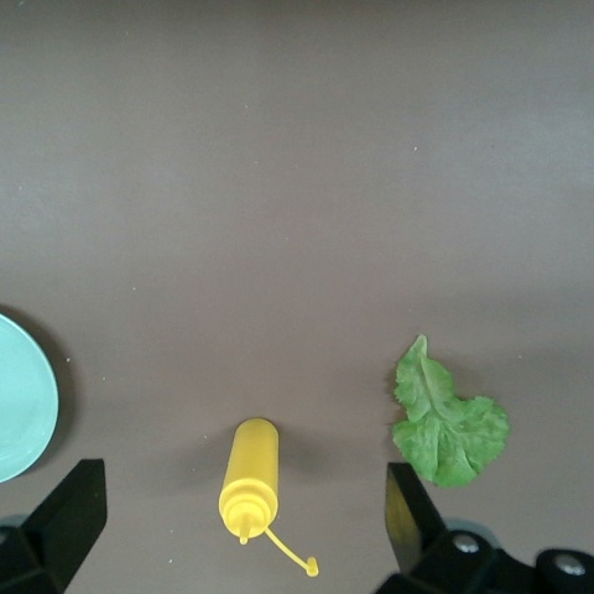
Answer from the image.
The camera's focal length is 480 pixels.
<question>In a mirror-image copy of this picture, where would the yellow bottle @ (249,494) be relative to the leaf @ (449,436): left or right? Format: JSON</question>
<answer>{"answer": "right"}</answer>
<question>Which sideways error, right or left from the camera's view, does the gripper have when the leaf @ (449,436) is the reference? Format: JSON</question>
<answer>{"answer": "left"}</answer>
